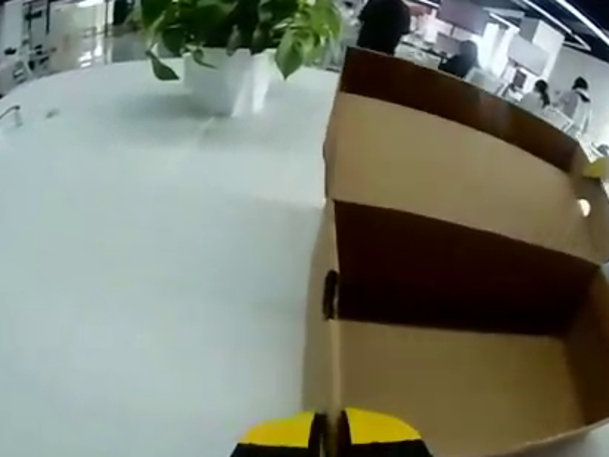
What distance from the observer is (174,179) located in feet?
1.153

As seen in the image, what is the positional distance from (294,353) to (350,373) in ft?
0.142

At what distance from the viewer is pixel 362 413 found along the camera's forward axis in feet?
0.299

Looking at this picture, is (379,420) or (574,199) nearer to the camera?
(379,420)

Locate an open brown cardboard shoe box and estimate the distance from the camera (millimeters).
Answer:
(468, 394), 180 millimeters

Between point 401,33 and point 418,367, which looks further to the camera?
point 401,33

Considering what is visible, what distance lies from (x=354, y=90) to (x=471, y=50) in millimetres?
2825

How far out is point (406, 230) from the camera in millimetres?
198

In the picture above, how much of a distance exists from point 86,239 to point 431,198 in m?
0.315

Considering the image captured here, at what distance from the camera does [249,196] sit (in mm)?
343

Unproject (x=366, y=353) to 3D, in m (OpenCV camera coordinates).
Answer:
(0.043, 0.086, 0.201)

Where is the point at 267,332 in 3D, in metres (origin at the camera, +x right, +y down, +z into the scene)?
(-0.028, 0.075, 0.218)

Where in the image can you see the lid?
(468, 173)

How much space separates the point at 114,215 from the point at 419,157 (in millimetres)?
302

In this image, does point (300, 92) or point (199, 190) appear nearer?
point (199, 190)

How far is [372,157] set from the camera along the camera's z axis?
0.735 feet

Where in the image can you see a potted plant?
(235, 11)

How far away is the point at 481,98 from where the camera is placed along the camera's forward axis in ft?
0.850

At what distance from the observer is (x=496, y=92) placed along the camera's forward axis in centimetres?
222.5

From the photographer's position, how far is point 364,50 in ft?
0.828
